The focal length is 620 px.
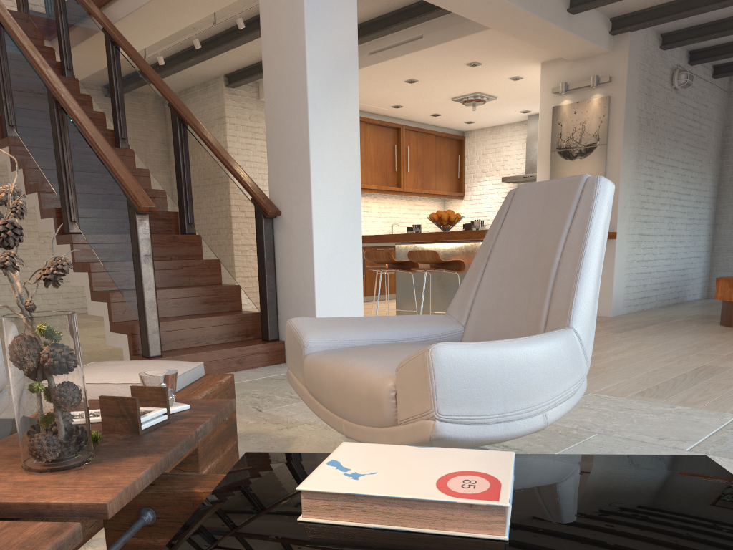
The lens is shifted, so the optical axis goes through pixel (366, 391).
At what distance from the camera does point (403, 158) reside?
10006 mm

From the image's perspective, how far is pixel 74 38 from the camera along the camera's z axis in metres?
5.78

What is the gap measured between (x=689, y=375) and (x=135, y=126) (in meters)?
4.69

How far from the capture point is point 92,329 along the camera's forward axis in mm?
6821

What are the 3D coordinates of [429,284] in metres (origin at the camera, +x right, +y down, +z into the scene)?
(0.61, -1.04, 6.07)

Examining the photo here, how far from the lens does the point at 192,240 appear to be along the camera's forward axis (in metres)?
4.89

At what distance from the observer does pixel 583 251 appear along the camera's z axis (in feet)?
6.52

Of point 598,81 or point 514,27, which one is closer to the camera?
point 514,27

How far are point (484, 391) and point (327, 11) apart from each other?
3.31 m

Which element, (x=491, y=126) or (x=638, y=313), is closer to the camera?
(x=638, y=313)

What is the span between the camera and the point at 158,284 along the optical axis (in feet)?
14.7

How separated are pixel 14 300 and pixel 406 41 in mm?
5801

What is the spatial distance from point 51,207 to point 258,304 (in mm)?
1713

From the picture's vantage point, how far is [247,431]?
9.00 feet

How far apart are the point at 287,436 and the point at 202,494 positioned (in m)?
1.43

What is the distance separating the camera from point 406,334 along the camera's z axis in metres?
2.39

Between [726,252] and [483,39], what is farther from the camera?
[726,252]

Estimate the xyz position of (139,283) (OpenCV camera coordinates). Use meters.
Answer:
(-1.34, -0.63, 3.69)

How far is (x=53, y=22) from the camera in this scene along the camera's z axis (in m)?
6.04

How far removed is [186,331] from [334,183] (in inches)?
54.3

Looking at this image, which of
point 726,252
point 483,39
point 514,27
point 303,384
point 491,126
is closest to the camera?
point 303,384

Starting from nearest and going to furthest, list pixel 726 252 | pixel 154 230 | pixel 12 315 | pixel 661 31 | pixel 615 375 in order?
pixel 12 315
pixel 615 375
pixel 154 230
pixel 661 31
pixel 726 252

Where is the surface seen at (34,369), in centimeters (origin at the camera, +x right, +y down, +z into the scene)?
(-56, -4, 106)
